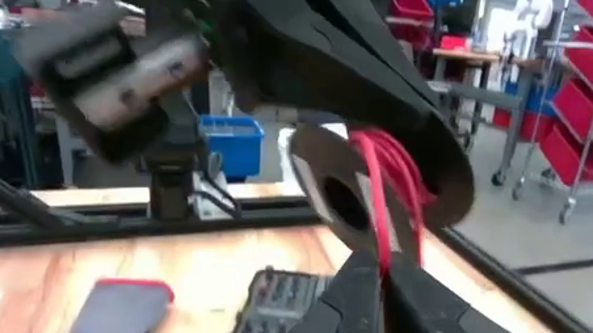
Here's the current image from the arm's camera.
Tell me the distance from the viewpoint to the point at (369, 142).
I'd say 5.6 in.
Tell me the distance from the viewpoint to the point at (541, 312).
I'd say 16.5 in.
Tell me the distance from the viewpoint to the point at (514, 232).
I'd say 96.0 in.
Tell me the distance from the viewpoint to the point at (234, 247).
I'd say 21.5 in.
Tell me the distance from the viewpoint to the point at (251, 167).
I'd say 79.4 in.
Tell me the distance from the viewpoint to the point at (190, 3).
I'd say 6.5 in.
